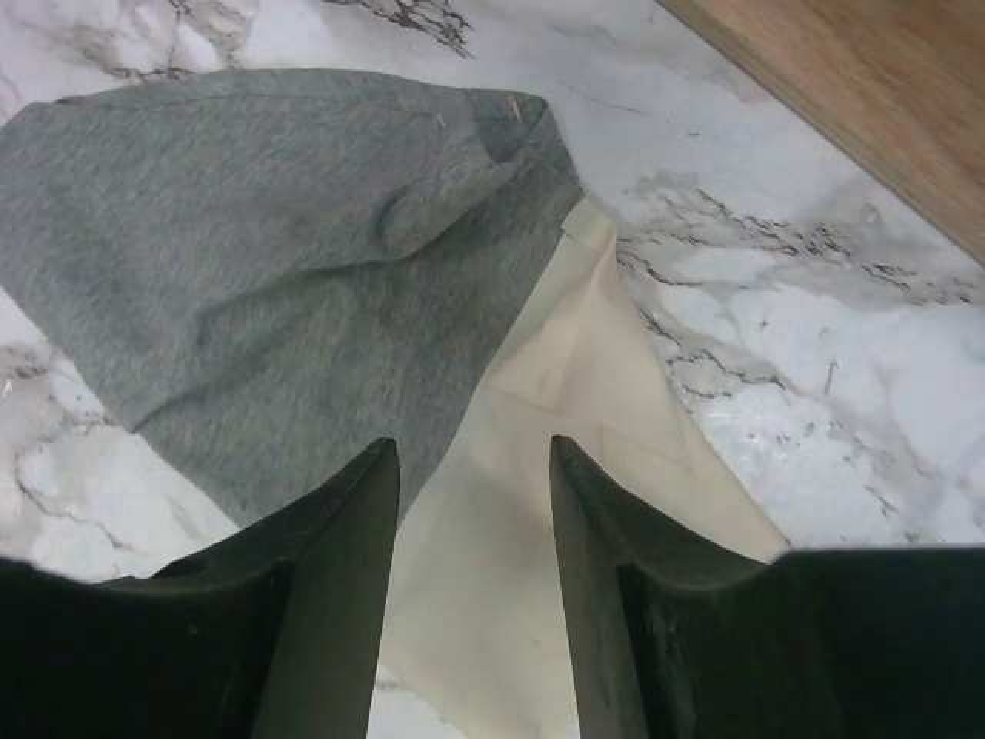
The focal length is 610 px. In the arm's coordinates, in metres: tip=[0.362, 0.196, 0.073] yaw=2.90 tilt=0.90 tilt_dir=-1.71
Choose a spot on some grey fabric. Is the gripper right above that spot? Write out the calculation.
Grey fabric: at (282, 265)
Where the gripper would land: (500, 434)
Error right in the picture ≈ -0.059 m
Error up in the picture ≈ 0.052 m
Picture right, in the arm's axes = (cos(yaw), sin(yaw)) = (cos(2.90), sin(2.90)) = (-0.971, 0.239)
Picture up, in the arm's axes = (-sin(yaw), cos(yaw)) = (-0.239, -0.971)
Move = error right · picture right + error up · picture up = -0.059 · (-0.971, 0.239) + 0.052 · (-0.239, -0.971) = (0.045, -0.065) m
Target = tip + move = (0.362, 0.196) + (0.045, -0.065) = (0.407, 0.131) m
Distance to move = √(0.045² + (-0.065)²) = 0.079 m
Lined up (within 0.02 m)? 0.079 ≥ 0.02, so no
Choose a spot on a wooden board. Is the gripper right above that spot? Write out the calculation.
Wooden board: at (884, 73)
Where the gripper would land: (500, 434)
Error right in the picture ≈ 0.116 m
Error up in the picture ≈ 0.107 m
Picture right, in the arm's axes = (cos(yaw), sin(yaw)) = (cos(2.90), sin(2.90)) = (-0.971, 0.239)
Picture up, in the arm's axes = (-sin(yaw), cos(yaw)) = (-0.239, -0.971)
Move = error right · picture right + error up · picture up = 0.116 · (-0.971, 0.239) + 0.107 · (-0.239, -0.971) = (-0.138, -0.076) m
Target = tip + move = (0.362, 0.196) + (-0.138, -0.076) = (0.224, 0.120) m
Distance to move = √((-0.138)² + (-0.076)²) = 0.158 m
Lined up (within 0.02 m)? 0.158 ≥ 0.02, so no
